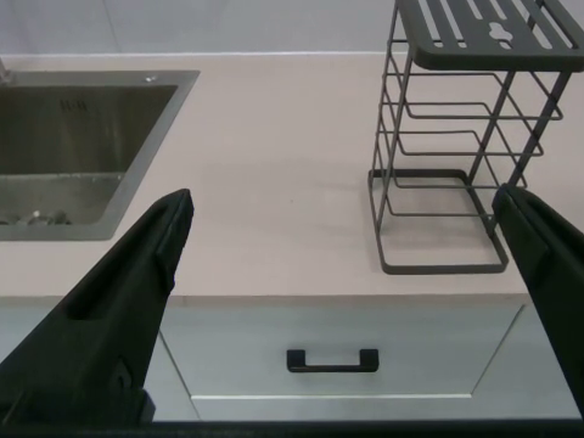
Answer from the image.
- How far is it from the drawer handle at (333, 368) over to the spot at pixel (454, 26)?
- 0.356 m
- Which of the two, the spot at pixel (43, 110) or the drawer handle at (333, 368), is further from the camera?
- The spot at pixel (43, 110)
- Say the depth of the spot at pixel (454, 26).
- 0.274 m
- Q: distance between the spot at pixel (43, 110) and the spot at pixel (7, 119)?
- 0.072 m
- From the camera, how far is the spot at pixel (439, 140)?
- 0.537 m
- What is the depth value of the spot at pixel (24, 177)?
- 0.796 m
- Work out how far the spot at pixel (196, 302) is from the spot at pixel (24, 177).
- 0.631 m
